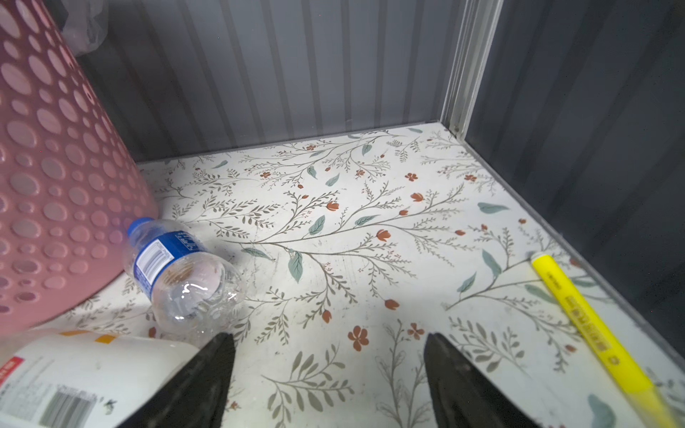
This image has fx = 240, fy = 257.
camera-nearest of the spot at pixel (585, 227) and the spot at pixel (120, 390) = the spot at pixel (120, 390)
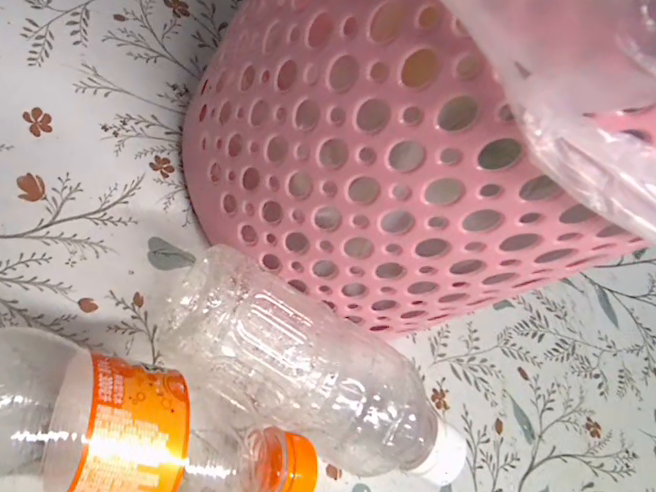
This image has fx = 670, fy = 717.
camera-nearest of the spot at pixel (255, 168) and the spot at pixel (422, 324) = the spot at pixel (255, 168)
